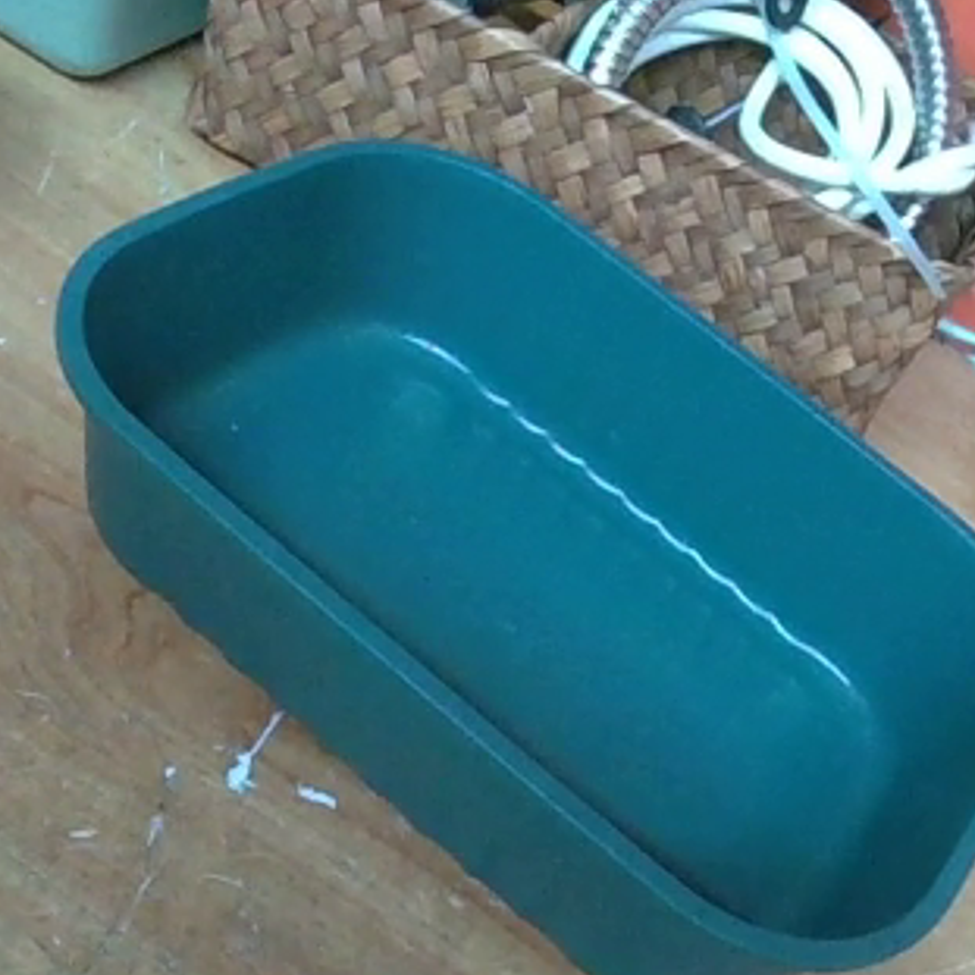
What's the overall length of the teal bin located at <697, 681> (centimetres)?
Around 24.1 centimetres long.
How far does the teal bin located at <697, 681> lie from the point of view of this shot (centimetres)?
35.1 centimetres from the camera.
